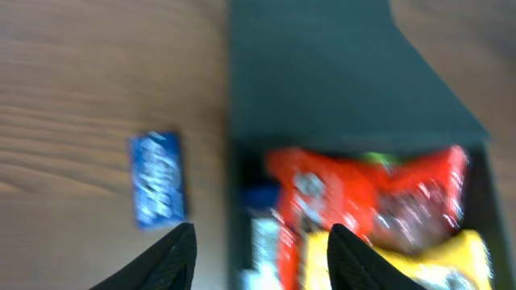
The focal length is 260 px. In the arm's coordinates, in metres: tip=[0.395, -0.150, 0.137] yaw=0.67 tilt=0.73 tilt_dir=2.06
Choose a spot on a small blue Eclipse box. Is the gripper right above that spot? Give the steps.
Small blue Eclipse box: at (158, 184)
Where the gripper would land: (232, 224)
Offset right in the image ≈ -0.062 m
Offset up in the image ≈ 0.031 m
Image right, in the arm's axes = (cos(yaw), sin(yaw)) = (cos(0.67), sin(0.67)) = (0.784, 0.621)
Image up, in the arm's axes = (-sin(yaw), cos(yaw)) = (-0.621, 0.784)
Move = offset right × image right + offset up × image up = -0.062 × (0.784, 0.621) + 0.031 × (-0.621, 0.784) = (-0.068, -0.014) m
New position = tip + move = (0.395, -0.150) + (-0.068, -0.014) = (0.327, -0.164) m
Length of the move = √((-0.068)² + (-0.014)²) = 0.069 m
Lined up (within 0.02 m)? 0.069 ≥ 0.02, so no
